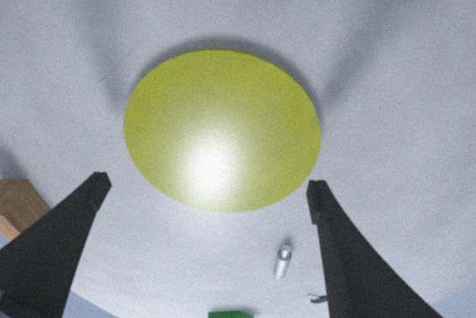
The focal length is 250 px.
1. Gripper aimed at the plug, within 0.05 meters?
Nope.
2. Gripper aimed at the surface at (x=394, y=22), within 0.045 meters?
Nope.
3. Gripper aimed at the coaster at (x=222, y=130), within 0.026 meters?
Yep.
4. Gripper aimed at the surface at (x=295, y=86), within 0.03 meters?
Nope.
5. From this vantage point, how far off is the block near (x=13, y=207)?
0.108 meters from the camera.
